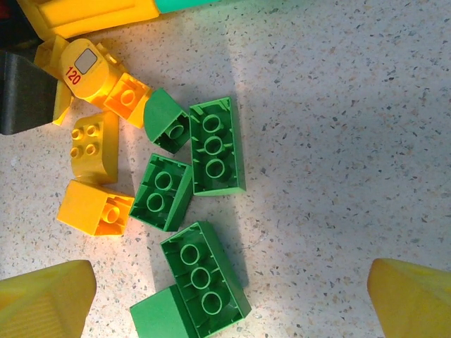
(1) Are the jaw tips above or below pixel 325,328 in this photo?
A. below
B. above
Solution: B. above
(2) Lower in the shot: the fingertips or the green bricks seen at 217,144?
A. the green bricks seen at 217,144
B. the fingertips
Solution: B. the fingertips
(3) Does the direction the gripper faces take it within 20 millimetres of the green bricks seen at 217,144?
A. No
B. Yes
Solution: B. Yes
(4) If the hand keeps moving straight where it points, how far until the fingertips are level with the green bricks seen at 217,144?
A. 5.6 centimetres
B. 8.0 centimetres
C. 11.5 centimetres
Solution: C. 11.5 centimetres
